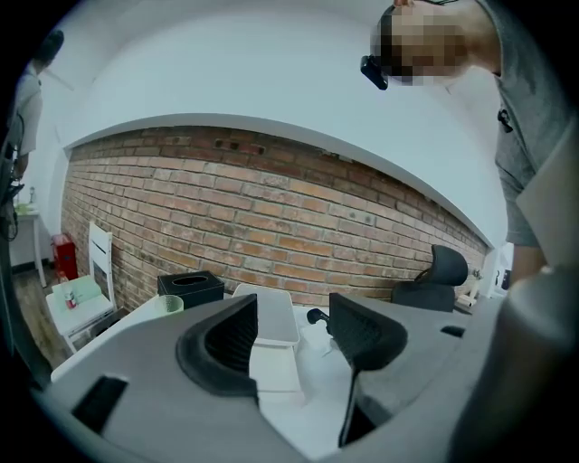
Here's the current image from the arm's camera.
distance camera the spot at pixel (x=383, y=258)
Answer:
58.8 centimetres
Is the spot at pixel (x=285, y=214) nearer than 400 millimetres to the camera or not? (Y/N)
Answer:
N
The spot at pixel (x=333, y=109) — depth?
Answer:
37.6 centimetres
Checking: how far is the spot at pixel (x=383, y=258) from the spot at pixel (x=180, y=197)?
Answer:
97.0 centimetres
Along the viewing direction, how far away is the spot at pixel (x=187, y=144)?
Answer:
46.2 centimetres
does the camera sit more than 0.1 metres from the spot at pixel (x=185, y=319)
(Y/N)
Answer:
N
